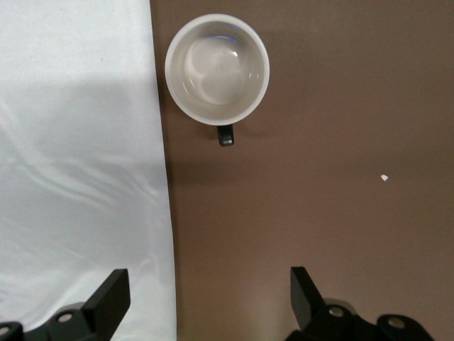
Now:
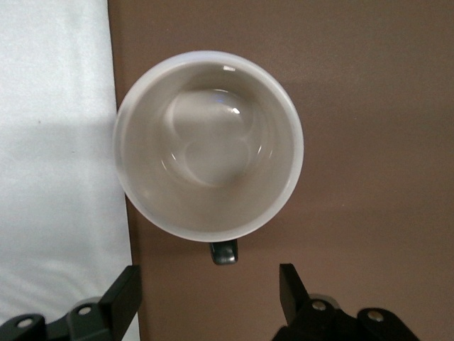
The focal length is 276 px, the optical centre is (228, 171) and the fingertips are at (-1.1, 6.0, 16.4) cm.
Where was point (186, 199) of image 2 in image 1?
[203, 108]
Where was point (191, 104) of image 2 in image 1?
[203, 47]
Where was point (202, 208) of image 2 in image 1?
[213, 112]
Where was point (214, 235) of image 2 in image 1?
[219, 121]
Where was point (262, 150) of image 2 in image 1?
[251, 78]
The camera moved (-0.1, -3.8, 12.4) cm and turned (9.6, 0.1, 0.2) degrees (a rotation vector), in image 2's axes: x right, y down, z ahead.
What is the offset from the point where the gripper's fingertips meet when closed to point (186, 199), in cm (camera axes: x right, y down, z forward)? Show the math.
Match in image 1: (203, 108)
Lens distortion: small
Corrected for the turn = (203, 108) rotated by (-9.6, -0.1, -0.2) degrees = (203, 155)
Parallax in y = 155 − 199 = -44 px
Pixels from centre = 155 − 171 = -16 px
Depth = (focal length × move down − pixels from centre × move ahead) / parallax = (276 × (-3.8) − (-16) × 12.4) / (-44) = (-1048.8 − (-198.4)) / (-44) = -850.4 / (-44) = 19.3 cm
Right of the camera = (x − centre x) × depth / focal length = (186 − 228) × 19.3 / 276 = -2.9 cm
Down from the camera = (y − centre y) × depth / focal length = (199 − 171) × 19.3 / 276 = 2.0 cm
From the fingertips = (right, down, depth) − fingertips = (-2.9, 2.0, 19.3) − (-1.1, 6.0, 16.4) = (-1.8, -4.0, 2.9) cm
If I closed now, would that point be between the fingertips? no
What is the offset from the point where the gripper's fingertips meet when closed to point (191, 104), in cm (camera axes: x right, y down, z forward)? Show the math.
Match in image 1: (203, 47)
Lens distortion: small
Corrected for the turn = (203, 47) rotated by (-9.6, -0.1, -0.2) degrees = (204, 99)
Parallax in x = 204 − 191 = 13 px
Pixels from centre = 204 − 228 = -24 px
Depth = (focal length × move right − pixels from centre × move ahead) / parallax = (276 × (-0.1) − (-24) × 12.4) / 13 = (-27.6 − (-297.6)) / 13 = 270 / 13 = 20.8 cm
Right of the camera = (x − centre x) × depth / focal length = (191 − 228) × 20.8 / 276 = -2.8 cm
Down from the camera = (y − centre y) × depth / focal length = (104 − 171) × 20.8 / 276 = -5.0 cm
From the fingertips = (right, down, depth) − fingertips = (-2.8, -5.0, 20.8) − (-1.1, 6.0, 16.4) = (-1.7, -11.0, 4.4) cm
If I closed now, would that point be between the fingertips? no
